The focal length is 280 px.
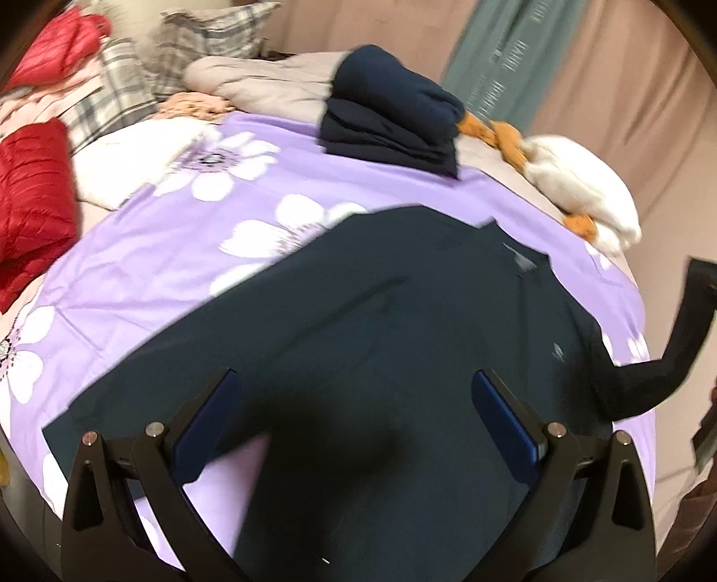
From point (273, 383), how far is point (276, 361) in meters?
0.02

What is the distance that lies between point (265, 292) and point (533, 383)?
35.9 centimetres

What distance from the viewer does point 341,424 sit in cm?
22.5

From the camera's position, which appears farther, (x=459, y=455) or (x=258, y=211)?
(x=258, y=211)

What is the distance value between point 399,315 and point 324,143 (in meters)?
0.42

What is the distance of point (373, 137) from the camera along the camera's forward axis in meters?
0.51

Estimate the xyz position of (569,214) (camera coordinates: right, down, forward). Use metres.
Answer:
(0.627, -0.234, 0.621)

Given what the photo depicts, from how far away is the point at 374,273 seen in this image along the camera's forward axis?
0.31 metres

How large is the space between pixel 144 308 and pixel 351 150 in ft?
1.54

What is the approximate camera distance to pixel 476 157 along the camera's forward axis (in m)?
0.59

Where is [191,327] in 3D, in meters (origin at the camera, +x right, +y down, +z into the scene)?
(-0.157, 0.033, 0.221)

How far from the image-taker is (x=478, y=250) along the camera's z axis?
16.80 inches

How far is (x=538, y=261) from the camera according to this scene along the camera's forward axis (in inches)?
18.68

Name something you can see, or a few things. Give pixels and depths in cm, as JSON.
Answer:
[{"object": "dark navy sweatshirt", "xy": [381, 340], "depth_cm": 28.5}, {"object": "purple flowered bed sheet", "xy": [179, 250], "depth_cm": 29.1}, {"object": "folded dark navy garment", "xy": [390, 117], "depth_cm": 49.4}]

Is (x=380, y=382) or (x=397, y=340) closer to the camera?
(x=380, y=382)

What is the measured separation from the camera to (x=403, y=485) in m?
0.20

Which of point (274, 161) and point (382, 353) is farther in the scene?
point (274, 161)

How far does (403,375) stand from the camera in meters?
0.27
